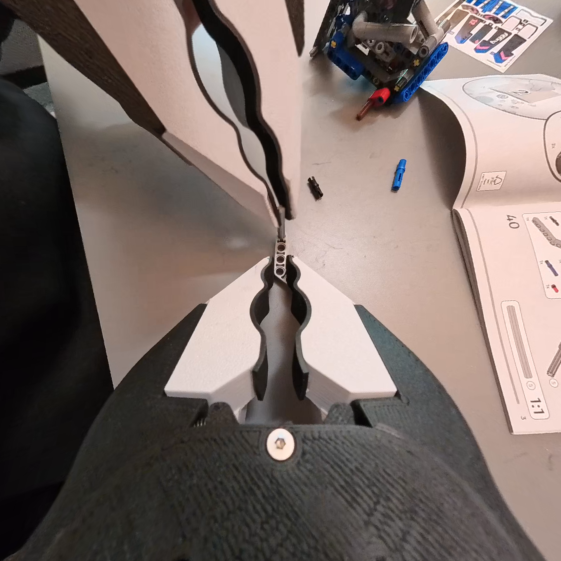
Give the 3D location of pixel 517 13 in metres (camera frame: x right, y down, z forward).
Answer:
(0.214, -0.240, 0.212)

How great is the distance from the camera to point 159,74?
0.250 feet

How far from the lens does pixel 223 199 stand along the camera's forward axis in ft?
0.56

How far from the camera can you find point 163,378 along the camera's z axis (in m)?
0.07

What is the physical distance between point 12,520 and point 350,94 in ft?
1.24

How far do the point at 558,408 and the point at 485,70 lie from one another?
25.5 cm

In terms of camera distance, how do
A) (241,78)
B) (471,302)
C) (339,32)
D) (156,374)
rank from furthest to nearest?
(339,32) → (471,302) → (241,78) → (156,374)

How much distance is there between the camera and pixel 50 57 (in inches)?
8.31

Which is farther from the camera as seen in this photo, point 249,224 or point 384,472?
point 249,224

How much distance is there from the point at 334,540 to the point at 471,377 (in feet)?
0.46

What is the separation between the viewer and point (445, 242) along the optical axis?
0.16m

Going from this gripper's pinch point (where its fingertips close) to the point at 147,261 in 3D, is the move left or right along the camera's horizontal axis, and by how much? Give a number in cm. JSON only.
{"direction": "left", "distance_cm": 8.9}

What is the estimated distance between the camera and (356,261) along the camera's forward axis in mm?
155

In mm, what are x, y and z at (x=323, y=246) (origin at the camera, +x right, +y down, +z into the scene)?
(29, -23, 158)

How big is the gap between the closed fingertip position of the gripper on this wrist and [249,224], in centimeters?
3.4

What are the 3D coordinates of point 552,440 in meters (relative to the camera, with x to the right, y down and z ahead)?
(0.144, 0.085, 0.124)

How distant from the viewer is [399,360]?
0.236 feet

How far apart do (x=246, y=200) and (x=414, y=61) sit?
168mm

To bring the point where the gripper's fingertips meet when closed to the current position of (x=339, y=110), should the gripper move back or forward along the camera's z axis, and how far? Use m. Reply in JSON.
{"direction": "forward", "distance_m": 0.036}

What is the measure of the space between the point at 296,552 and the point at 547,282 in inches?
7.66

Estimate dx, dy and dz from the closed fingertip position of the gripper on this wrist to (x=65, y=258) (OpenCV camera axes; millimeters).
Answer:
(-144, 0, 4)

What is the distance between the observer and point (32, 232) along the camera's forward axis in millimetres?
144

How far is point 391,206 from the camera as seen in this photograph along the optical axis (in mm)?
165

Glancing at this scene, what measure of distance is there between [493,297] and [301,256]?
0.12 meters

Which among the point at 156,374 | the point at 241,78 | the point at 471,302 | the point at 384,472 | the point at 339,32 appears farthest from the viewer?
the point at 339,32

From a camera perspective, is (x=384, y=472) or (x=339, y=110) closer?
(x=384, y=472)

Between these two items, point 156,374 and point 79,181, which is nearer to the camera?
point 156,374
